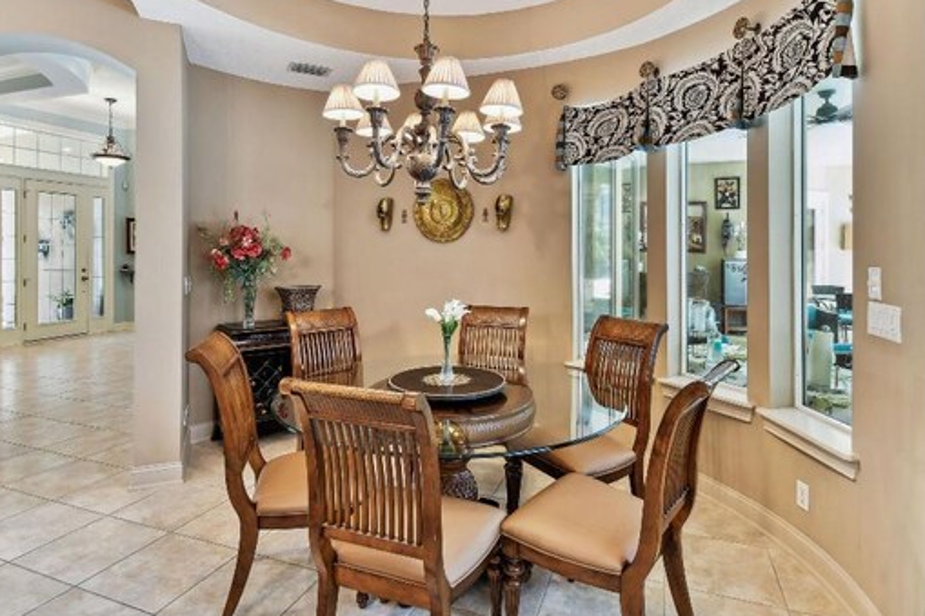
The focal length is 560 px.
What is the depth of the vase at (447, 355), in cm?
254.3
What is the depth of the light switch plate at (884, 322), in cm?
194.2
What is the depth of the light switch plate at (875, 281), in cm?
202.0
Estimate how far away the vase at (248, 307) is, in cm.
409.0
